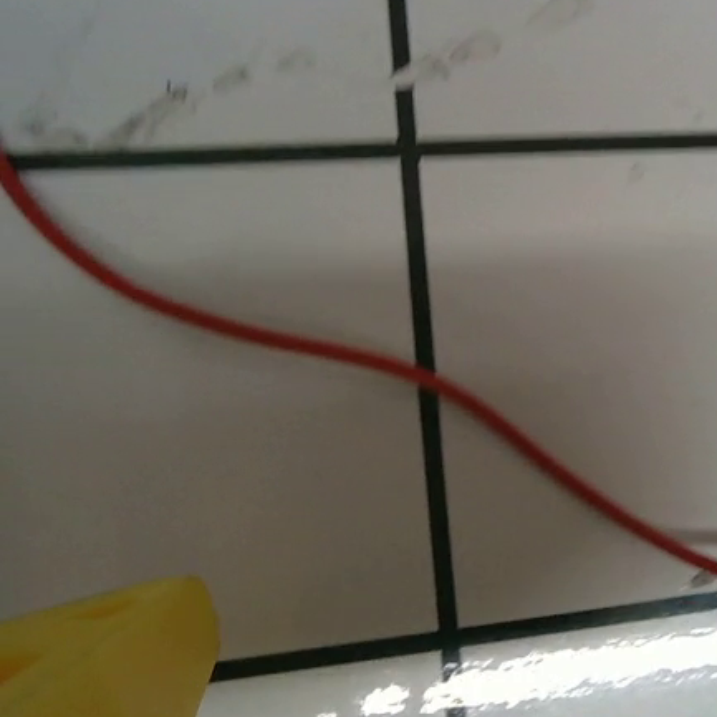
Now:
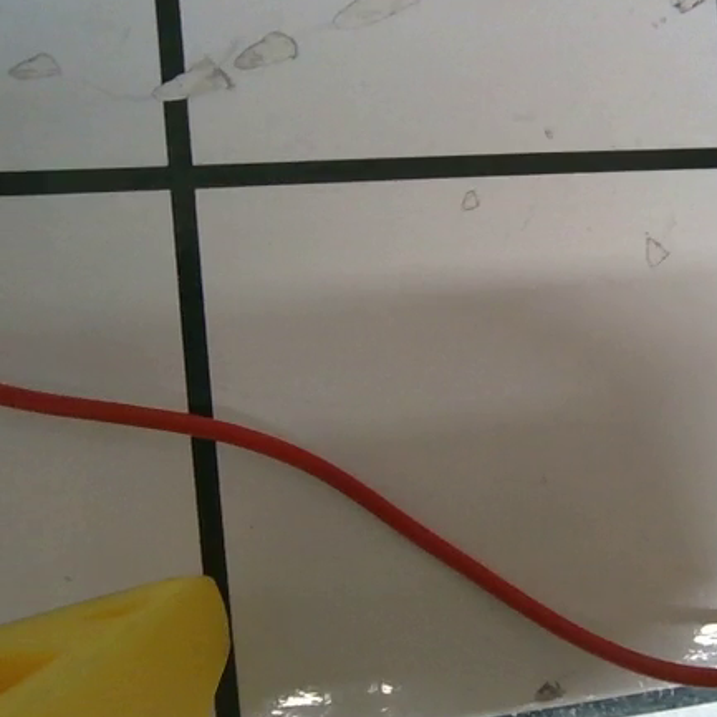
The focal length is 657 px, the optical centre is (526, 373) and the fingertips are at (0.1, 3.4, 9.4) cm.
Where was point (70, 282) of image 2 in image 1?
[322, 234]
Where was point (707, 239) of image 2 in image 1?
out of view
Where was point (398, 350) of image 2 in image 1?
[579, 298]
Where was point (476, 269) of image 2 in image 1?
[640, 230]
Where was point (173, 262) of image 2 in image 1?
[402, 220]
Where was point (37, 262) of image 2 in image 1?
[297, 217]
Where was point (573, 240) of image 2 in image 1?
out of view
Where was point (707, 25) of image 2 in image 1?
out of view
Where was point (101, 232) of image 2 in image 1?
[347, 193]
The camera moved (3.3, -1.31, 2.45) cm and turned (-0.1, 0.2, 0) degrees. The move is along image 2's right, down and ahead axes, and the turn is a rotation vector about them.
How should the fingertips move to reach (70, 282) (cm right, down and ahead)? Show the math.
In image 1: (322, 234)
Lens distortion: small
Corrected for the turn = (322, 234) rotated by (0.1, -0.2, 0) degrees = (319, 233)
Disparity in x = 319 - 70 = 249 px
Pixels from centre = 319 - 526 = -207 px
Depth = (focal length * move right - pixels from centre * move ahead) / disparity = (657 * 3.3 - (-207) * 2.45) / 249 = (2168.1 - (-507.15)) / 249 = 2675.25 / 249 = 10.7 cm
Right of the camera = (x - centre x) * depth / focal length = (70 - 526) * 10.7 / 657 = -7.4 cm
Down from the camera = (y - centre y) * depth / focal length = (282 - 373) * 10.7 / 657 = -1.5 cm
From the fingertips = (right, down, depth) - fingertips = (-7.4, -1.5, 10.7) - (0.1, 3.4, 9.4) = (-7.5, -4.9, 1.3) cm
Is that point where the fingertips would close? no
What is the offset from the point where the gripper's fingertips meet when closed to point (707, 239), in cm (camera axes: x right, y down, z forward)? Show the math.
In image 1: out of view, so can't triangulate
Depth: about 12.3 cm
Right of the camera = (x - centre x) * depth / focal length = (707 - 526) * 12.3 / 657 = 3.4 cm
Down from the camera = (y - centre y) * depth / focal length = (239 - 373) * 12.3 / 657 = -2.5 cm
From the fingertips = (right, down, depth) - fingertips = (3.4, -2.5, 12.3) - (0.1, 3.4, 9.4) = (3.3, -5.9, 2.9) cm
Is that point where the fingertips would close? no
